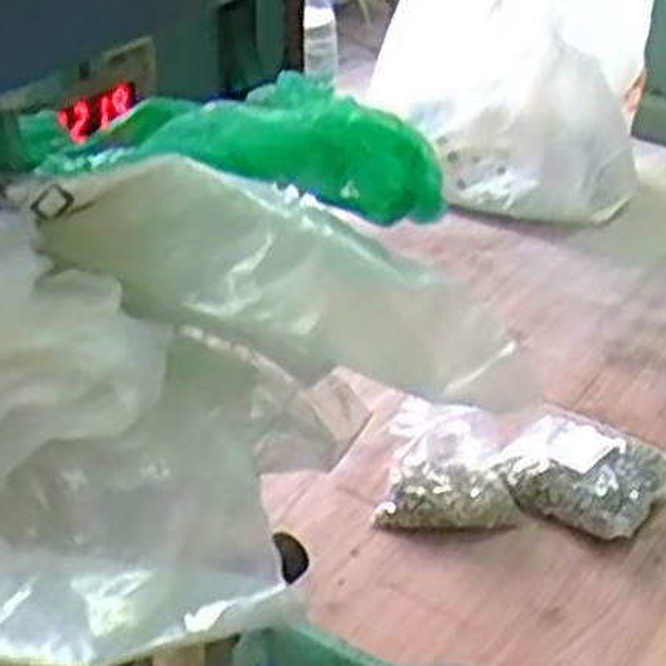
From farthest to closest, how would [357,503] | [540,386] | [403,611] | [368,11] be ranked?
[368,11], [540,386], [357,503], [403,611]

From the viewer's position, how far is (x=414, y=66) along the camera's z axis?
3.243 ft

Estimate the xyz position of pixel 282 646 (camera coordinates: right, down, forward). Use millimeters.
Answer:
(-22, 138, 494)

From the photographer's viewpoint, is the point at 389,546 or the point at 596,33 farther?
the point at 596,33

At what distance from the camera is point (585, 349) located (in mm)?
821

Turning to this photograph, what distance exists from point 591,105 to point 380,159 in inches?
32.59

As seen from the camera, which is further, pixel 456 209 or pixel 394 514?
pixel 456 209

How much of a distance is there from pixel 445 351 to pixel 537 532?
1.792 ft

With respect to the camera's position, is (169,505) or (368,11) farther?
(368,11)

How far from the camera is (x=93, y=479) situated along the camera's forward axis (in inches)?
5.05

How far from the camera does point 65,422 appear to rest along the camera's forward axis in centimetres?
11.6

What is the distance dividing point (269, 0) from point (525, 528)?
442 millimetres

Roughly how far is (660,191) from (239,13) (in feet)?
2.68

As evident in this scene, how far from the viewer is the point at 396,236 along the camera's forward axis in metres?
0.94

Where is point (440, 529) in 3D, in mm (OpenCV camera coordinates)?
(63, 115, 658)

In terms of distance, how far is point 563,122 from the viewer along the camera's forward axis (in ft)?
3.11

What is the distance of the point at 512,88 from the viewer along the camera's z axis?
0.95m

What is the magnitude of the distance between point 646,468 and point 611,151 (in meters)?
0.38

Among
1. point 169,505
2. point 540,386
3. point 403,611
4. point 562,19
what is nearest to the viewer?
point 169,505

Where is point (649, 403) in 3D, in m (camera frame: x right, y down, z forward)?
(0.219, 0.049, 0.774)

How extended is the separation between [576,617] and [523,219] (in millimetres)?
491

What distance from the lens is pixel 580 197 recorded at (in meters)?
0.98

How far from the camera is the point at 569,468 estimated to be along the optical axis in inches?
26.15
